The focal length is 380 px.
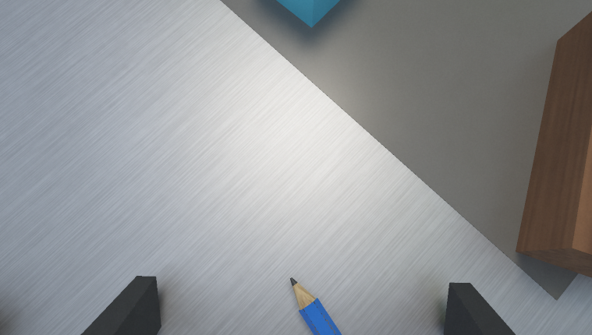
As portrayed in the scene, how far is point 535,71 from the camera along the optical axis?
16.3 cm

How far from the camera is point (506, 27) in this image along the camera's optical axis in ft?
0.55

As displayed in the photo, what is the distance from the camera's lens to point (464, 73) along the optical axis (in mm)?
163

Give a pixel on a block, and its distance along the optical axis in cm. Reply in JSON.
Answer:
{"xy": [579, 153], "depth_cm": 12.6}

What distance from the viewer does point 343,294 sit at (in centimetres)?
14.0

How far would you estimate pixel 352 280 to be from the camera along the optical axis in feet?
0.46

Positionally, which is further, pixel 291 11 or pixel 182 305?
pixel 291 11

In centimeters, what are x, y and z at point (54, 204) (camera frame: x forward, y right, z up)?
(14.8, -9.5, -1.5)

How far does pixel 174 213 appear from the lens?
14.7cm

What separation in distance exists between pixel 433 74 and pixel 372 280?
9.0 centimetres

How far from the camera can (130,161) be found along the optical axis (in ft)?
0.50

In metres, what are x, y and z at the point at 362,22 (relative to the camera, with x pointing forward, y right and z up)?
(0.169, 0.030, 0.065)

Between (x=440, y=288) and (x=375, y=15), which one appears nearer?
(x=440, y=288)

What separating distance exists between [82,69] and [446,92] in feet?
0.52

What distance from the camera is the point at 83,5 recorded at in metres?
0.17

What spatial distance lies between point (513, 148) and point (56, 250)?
0.606 ft

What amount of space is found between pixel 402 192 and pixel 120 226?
0.11 meters
